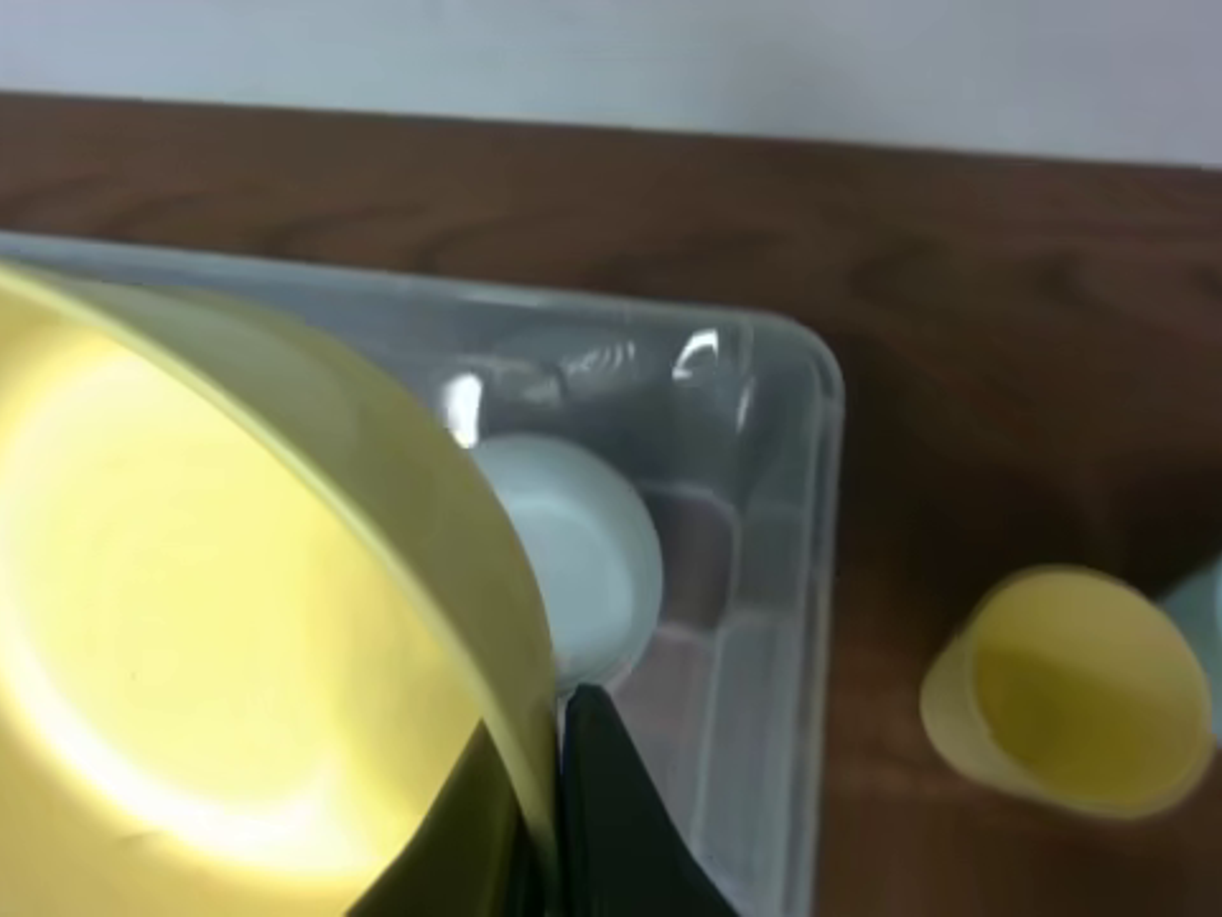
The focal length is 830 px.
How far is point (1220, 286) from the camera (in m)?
0.411
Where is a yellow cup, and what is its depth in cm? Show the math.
Location: (1067, 701)
Endpoints: (1041, 798), (1114, 580)
Size in the image = √((1114 - 1041)² + (798 - 580)²) = 230 px
Actual size ≈ 7.8 cm
Depth = focal length · actual size / size in the image = 830 · 7.8 / 230 = 28.1 cm
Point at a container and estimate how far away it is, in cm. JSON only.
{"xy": [693, 390], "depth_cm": 31.9}
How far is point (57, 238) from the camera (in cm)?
49.9
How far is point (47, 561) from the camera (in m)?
0.129
